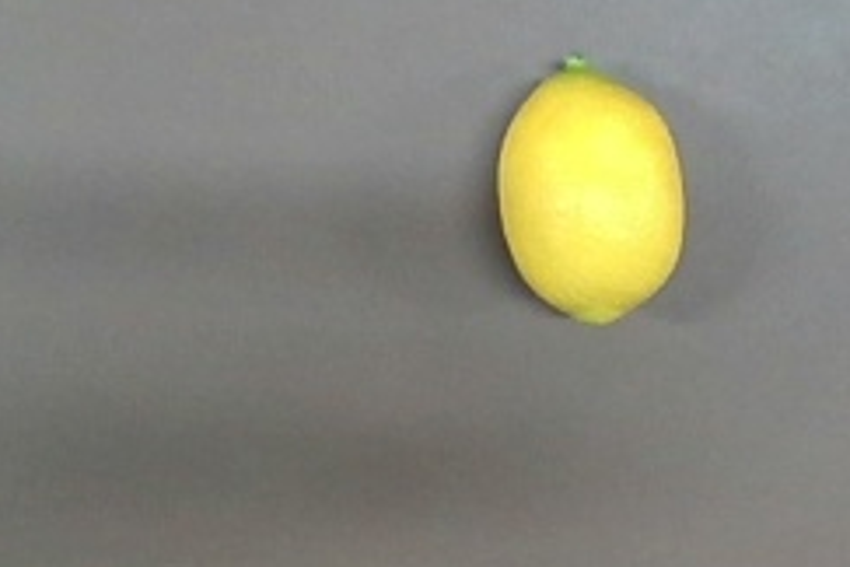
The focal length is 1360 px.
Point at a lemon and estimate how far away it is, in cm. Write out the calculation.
Location: (589, 159)
Edges: (515, 120), (671, 276)
Apparent span = sqrt((671 - 515)**2 + (276 - 120)**2) = 221 px
True span ~ 7.6 cm
Distance = focal length * true span / apparent span = 1360 * 7.6 / 221 = 46.8 cm
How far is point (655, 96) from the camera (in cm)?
50.6
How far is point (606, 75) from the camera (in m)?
0.50
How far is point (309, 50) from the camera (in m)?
0.51
